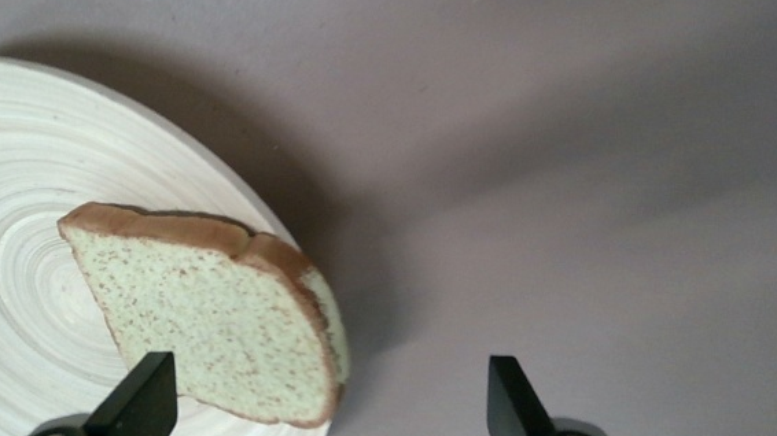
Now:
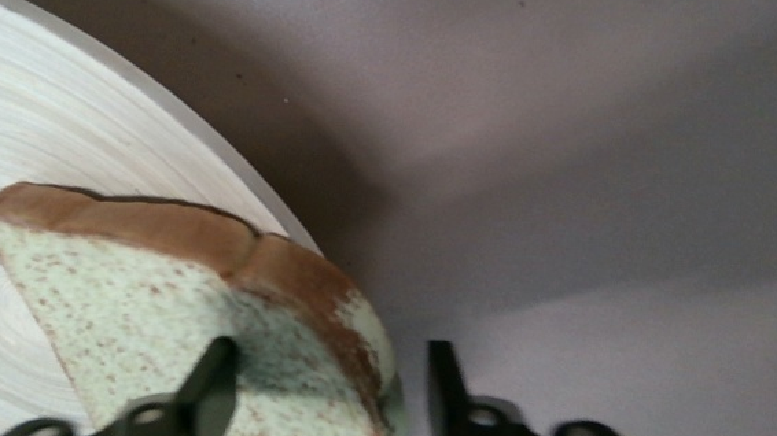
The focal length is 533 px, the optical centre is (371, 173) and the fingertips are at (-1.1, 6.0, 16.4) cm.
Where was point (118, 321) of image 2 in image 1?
[155, 297]
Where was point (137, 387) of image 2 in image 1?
[166, 346]
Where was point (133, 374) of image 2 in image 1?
[164, 337]
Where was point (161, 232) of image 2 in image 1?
[189, 233]
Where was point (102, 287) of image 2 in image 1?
[145, 273]
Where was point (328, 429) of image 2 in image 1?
[297, 359]
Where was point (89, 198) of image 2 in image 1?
[137, 213]
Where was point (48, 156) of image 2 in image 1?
[116, 185]
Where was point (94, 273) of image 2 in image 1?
[141, 263]
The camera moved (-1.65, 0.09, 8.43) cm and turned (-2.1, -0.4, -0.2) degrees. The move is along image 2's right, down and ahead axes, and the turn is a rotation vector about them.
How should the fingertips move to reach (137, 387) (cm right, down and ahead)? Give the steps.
In image 1: (166, 346)
Lens distortion: small
Corrected for the turn = (166, 346) rotated by (2.1, 0.4, 0.2) degrees = (172, 324)
Shift in y = 324 - 387 = -63 px
Pixels from centre = 324 - 173 = 151 px
Depth = (focal length * move down - pixels from centre * move ahead) / shift = (533 * 0.09 - 151 * 8.43) / (-63) = (47.97 - 1272.93) / (-63) = -1224.96 / (-63) = 19.4 cm
Right of the camera = (x - centre x) * depth / focal length = (137 - 371) * 19.4 / 533 = -8.5 cm
Down from the camera = (y - centre y) * depth / focal length = (387 - 173) * 19.4 / 533 = 7.8 cm
Offset = (right, down, depth) - fingertips = (-8.5, 7.8, 19.4) - (-1.1, 6.0, 16.4) = (-7.4, 1.8, 3.0) cm
Between the fingers? no
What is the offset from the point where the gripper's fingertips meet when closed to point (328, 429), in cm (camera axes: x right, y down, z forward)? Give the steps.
In image 1: (297, 359)
Lens distortion: small
Corrected for the turn = (297, 359) rotated by (2.1, 0.4, 0.2) degrees = (301, 337)
Shift in y = 337 - 429 = -92 px
Pixels from centre = 337 - 173 = 164 px
Depth = (focal length * move down - pixels from centre * move ahead) / shift = (533 * 0.09 - 164 * 8.43) / (-92) = (47.97 - 1382.52) / (-92) = -1334.55 / (-92) = 14.5 cm
Right of the camera = (x - centre x) * depth / focal length = (328 - 371) * 14.5 / 533 = -1.2 cm
Down from the camera = (y - centre y) * depth / focal length = (429 - 173) * 14.5 / 533 = 7.0 cm
Offset = (right, down, depth) - fingertips = (-1.2, 7.0, 14.5) - (-1.1, 6.0, 16.4) = (-0.1, 1.0, -1.9) cm
Between the fingers? yes
